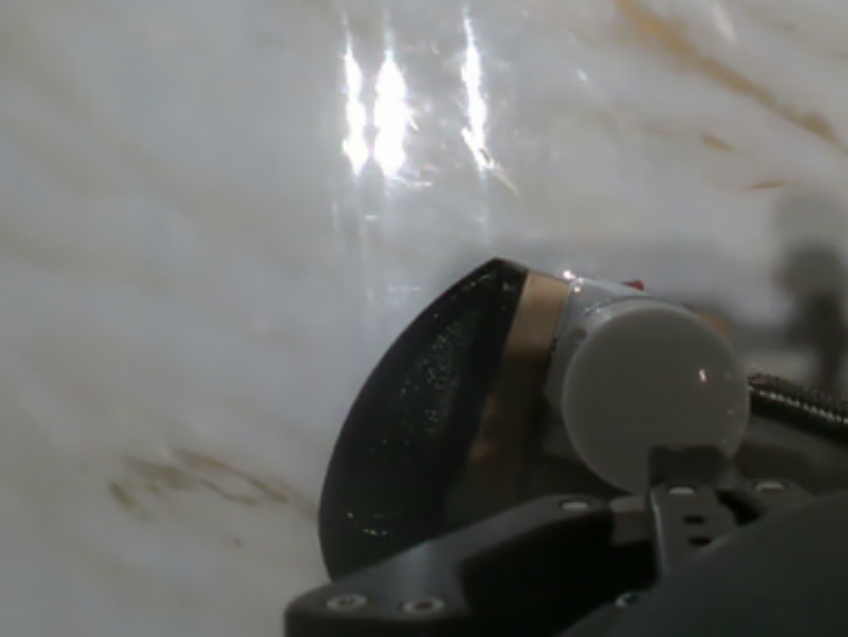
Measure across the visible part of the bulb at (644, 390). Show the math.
Real size ~ 4.6 cm
Edge pixels: (563, 421), (733, 357)
Size in pixels = sqrt((733 - 563)**2 + (421 - 357)**2) = 182 px
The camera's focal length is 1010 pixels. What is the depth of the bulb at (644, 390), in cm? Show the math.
Distance = focal length * real size / size in pixels = 1010 * 4.6 / 182 = 25.5 cm
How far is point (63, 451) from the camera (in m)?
0.36
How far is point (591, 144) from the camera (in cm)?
36.2
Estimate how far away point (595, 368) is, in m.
0.25
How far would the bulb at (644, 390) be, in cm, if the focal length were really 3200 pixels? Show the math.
Distance = focal length * real size / size in pixels = 3200 * 4.6 / 182 = 80.9 cm
